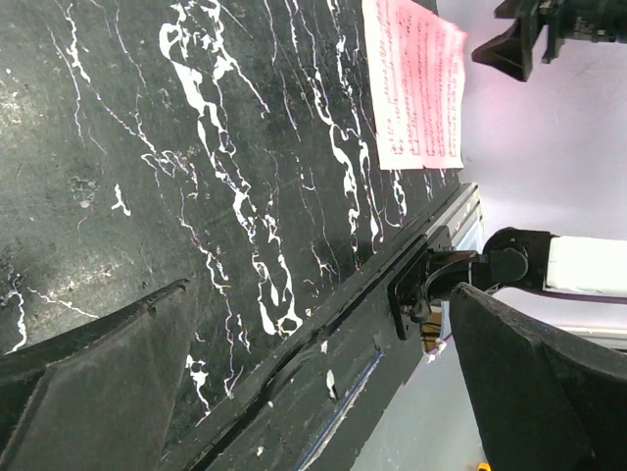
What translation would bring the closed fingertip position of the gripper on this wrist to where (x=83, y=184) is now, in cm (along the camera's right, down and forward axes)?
(-10.9, -4.2, 4.9)

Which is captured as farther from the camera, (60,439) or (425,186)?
(425,186)

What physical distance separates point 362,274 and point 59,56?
29.6 centimetres

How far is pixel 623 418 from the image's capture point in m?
0.061

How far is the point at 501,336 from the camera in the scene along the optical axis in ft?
0.345

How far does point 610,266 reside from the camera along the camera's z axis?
1.303 ft

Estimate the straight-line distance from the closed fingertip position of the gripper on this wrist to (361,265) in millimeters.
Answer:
262

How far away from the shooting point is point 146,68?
0.228 metres

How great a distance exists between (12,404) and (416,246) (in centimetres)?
48.9

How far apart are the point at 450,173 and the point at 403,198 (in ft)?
0.632

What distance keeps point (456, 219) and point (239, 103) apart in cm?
46.5

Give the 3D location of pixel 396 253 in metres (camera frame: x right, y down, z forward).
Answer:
(0.094, 0.021, 0.475)

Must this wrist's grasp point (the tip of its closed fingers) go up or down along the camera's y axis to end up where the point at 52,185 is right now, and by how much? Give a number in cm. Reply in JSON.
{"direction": "up", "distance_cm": 4.1}

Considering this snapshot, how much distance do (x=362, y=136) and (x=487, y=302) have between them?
32.5 centimetres

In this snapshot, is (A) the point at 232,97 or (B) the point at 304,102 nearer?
(A) the point at 232,97

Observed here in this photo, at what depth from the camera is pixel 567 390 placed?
0.076 meters

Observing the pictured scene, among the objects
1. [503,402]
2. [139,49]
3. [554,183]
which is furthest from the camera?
[554,183]

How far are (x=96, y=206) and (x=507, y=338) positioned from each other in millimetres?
185

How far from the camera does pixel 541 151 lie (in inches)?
25.99

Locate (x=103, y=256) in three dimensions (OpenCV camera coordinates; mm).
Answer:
(-100, 10, 205)

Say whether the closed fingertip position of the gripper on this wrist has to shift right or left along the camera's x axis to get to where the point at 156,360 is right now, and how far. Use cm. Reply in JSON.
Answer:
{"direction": "left", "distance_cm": 4.6}

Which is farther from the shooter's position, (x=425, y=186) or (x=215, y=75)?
(x=425, y=186)

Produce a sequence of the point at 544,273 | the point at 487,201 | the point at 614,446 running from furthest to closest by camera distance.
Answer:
1. the point at 487,201
2. the point at 544,273
3. the point at 614,446

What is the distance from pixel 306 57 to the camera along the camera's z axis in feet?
1.144

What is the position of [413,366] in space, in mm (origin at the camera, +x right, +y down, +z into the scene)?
(120, 156, 498)

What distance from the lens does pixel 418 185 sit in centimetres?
53.9

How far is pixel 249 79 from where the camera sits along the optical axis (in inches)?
11.52
